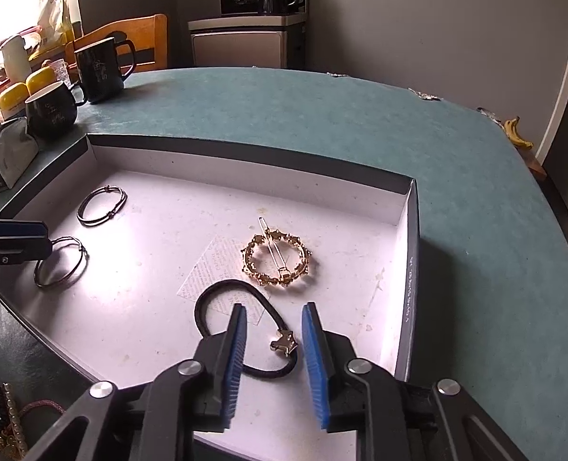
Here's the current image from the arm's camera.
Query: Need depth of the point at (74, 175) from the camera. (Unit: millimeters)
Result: approximately 227 mm
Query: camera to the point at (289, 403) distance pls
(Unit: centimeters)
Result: approximately 12 cm
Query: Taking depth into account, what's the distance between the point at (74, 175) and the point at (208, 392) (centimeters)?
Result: approximately 26 cm
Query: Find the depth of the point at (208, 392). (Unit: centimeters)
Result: approximately 7 cm
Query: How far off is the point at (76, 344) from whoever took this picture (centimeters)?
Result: approximately 13 cm
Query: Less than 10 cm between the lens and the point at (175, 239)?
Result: no
